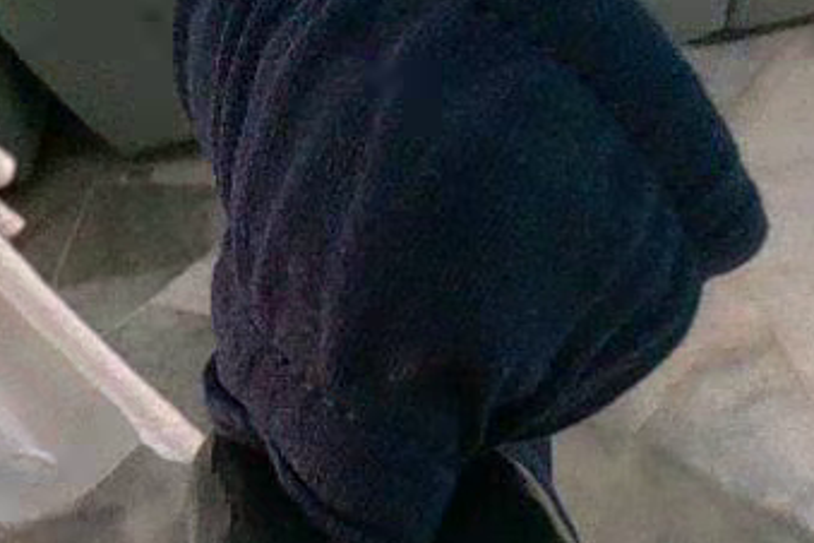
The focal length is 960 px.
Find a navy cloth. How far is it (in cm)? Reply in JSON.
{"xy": [488, 191], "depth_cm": 6.4}
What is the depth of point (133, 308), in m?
1.111
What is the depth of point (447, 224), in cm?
6.4
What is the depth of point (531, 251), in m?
0.065
